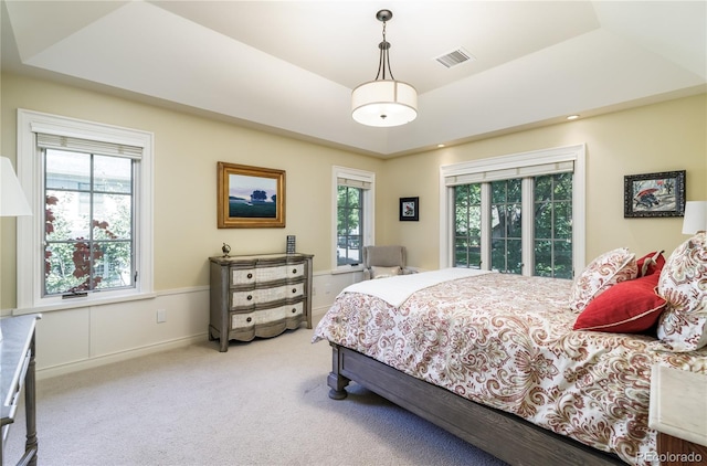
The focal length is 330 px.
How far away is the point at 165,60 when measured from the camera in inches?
117

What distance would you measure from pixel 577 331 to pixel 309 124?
3.66 meters

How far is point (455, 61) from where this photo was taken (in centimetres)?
352

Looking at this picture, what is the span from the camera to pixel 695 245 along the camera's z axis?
4.23ft

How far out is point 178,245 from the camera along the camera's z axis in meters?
3.46

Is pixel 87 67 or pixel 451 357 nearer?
pixel 451 357

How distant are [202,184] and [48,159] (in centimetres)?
125

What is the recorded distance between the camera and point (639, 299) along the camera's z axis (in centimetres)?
137

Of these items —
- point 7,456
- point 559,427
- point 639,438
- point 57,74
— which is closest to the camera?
point 639,438

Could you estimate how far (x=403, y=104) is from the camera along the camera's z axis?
7.64 ft

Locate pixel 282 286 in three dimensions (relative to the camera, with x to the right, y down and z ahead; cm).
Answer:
(-83, 63, 383)

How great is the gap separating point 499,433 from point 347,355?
43.5 inches

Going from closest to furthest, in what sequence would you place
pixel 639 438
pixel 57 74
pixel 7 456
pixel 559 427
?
pixel 639 438 < pixel 559 427 < pixel 7 456 < pixel 57 74

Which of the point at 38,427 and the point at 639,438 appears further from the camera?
the point at 38,427

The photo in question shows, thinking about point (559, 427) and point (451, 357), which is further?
point (451, 357)

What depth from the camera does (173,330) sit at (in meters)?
3.43

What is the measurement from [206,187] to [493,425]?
134 inches

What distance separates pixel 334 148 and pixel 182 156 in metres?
2.10

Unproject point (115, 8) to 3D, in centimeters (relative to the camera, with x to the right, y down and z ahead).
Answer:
(-186, -176, 257)

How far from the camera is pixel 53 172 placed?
9.25ft

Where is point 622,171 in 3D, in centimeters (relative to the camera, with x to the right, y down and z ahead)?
(268, -61, 327)

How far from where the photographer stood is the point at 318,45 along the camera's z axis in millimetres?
3250

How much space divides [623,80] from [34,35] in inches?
189
